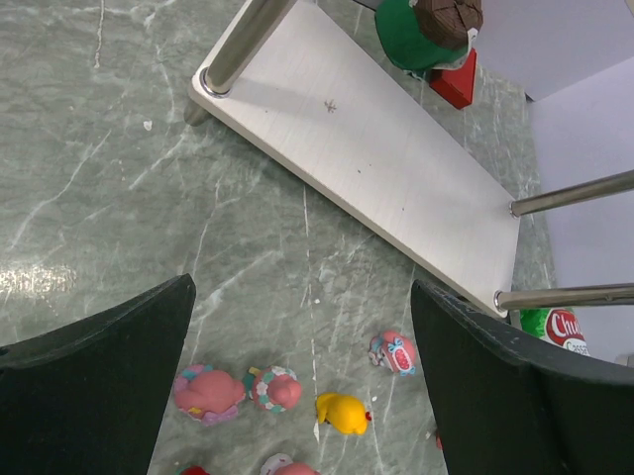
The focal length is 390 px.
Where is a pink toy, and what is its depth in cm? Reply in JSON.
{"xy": [208, 393], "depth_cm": 31.4}
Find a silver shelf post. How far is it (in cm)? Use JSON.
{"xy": [617, 183], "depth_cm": 49.2}
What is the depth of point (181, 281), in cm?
14.2
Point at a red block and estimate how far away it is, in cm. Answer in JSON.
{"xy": [454, 84], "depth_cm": 64.9}
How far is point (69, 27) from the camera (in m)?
0.355
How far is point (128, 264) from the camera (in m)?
0.347
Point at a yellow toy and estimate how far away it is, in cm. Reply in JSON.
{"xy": [342, 411], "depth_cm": 39.2}
